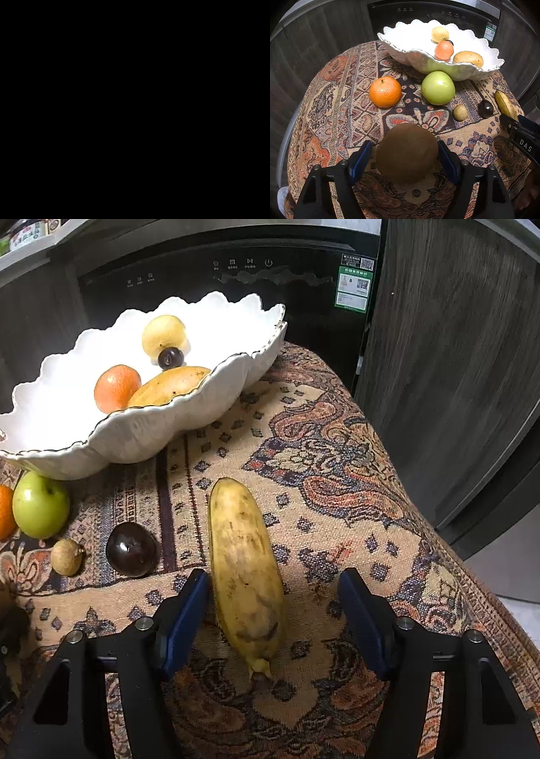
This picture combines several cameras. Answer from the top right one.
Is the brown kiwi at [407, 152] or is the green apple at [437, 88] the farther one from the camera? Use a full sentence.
Between the brown kiwi at [407, 152] and the green apple at [437, 88], the more distant from the lens is the green apple.
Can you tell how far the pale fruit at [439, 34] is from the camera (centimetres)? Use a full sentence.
The pale fruit at [439, 34] lies at roughly 20.7 cm from the camera.
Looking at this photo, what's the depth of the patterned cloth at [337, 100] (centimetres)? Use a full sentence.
In this image, the depth of the patterned cloth at [337, 100] is roughly 17.0 cm.
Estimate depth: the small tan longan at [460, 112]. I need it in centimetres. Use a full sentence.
The depth of the small tan longan at [460, 112] is 12.5 cm.
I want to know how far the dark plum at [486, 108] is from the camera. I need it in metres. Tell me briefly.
The depth of the dark plum at [486, 108] is 0.122 m.
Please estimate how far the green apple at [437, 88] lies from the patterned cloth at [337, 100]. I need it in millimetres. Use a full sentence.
The actual distance between the green apple at [437, 88] and the patterned cloth at [337, 100] is close to 177 mm.
